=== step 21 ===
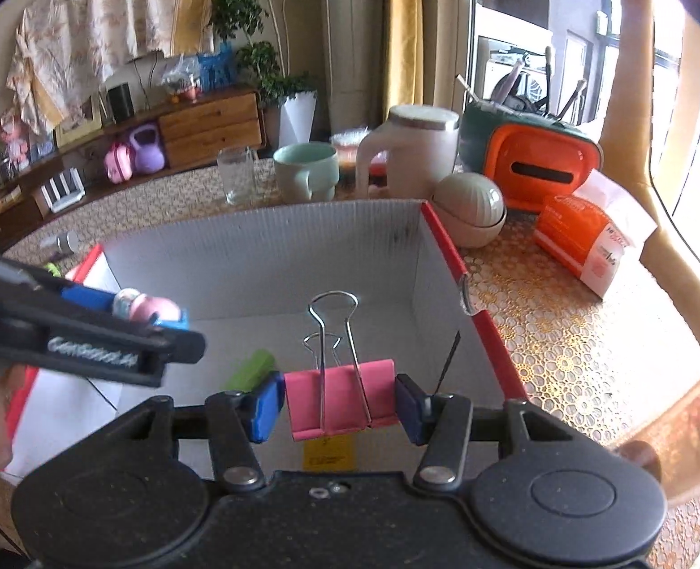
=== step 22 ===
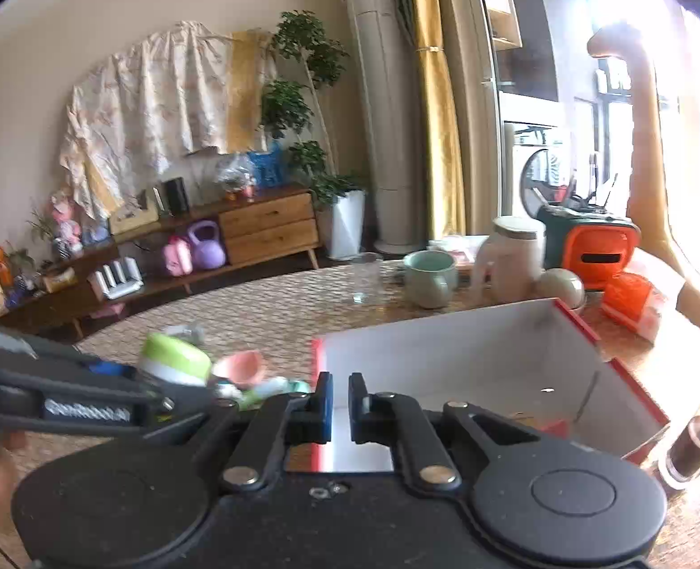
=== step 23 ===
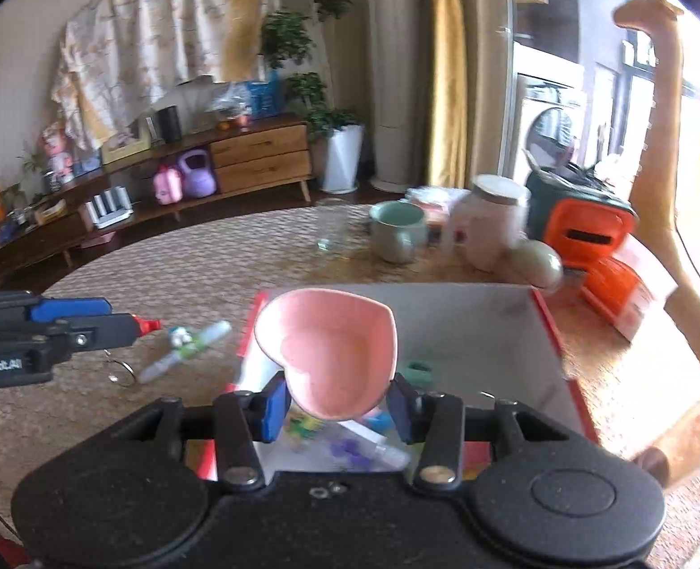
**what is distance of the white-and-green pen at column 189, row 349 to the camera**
It's about 0.377 m away.

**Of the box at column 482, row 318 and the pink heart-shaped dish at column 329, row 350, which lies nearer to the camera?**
The pink heart-shaped dish is the nearer one.

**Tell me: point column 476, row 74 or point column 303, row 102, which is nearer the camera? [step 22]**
Point column 476, row 74, I think.

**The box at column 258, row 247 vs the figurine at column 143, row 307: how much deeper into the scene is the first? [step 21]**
That's about 0.088 m.

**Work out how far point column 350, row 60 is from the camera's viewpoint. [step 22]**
Looks like 1.603 m.

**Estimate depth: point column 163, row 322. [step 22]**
Estimated at 0.605 m.

